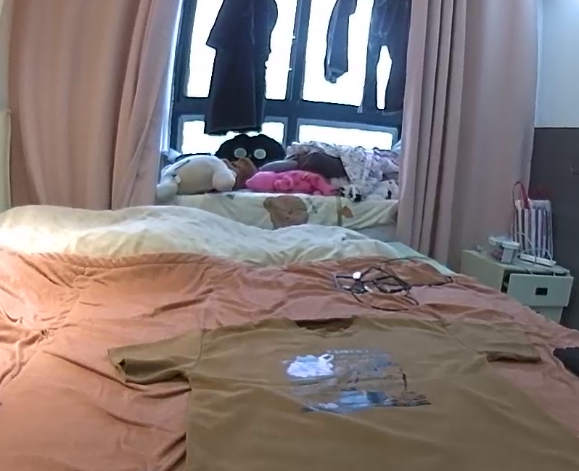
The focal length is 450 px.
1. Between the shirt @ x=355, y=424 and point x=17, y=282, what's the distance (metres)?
1.01
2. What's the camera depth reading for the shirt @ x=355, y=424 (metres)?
0.53
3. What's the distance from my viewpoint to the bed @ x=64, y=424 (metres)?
0.53
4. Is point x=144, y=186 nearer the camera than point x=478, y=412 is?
no
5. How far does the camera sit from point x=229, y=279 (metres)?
1.25
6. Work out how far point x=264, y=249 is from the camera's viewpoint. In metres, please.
1.48
